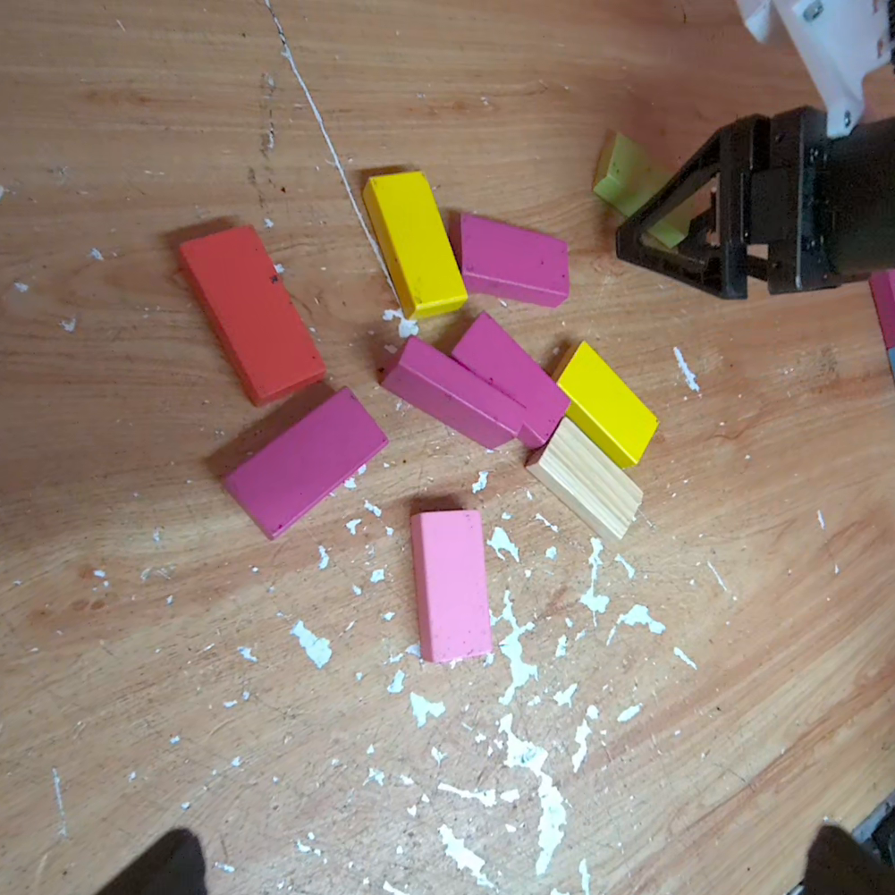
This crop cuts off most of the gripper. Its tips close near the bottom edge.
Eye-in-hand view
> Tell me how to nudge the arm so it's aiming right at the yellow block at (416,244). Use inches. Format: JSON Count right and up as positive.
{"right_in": -1.5, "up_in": 2.7}
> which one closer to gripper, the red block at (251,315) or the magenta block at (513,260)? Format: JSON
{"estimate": "red block"}
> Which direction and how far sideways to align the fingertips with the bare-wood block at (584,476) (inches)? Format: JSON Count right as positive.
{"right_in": 1.6}
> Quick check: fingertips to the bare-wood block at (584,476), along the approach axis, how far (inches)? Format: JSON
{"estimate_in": 8.3}
